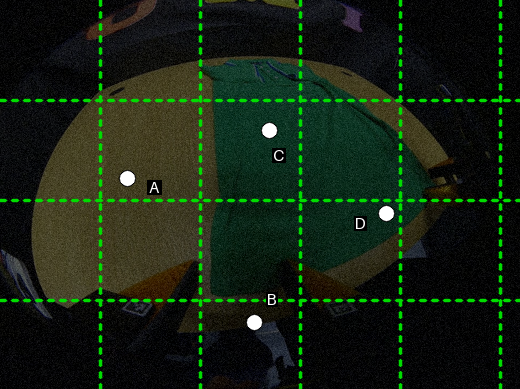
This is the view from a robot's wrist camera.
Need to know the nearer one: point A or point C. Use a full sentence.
Of point A and point C, the one in front from the camera's view is point A.
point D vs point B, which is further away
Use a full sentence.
Between point B and point D, the one that lies farther from the camera is point D.
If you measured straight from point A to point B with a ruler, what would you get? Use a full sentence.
A straight line from point A to point B would be 20.7 centimetres long.
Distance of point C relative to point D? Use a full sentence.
In the real scene, point D and point C are separated by 17.7 centimetres, point to point.
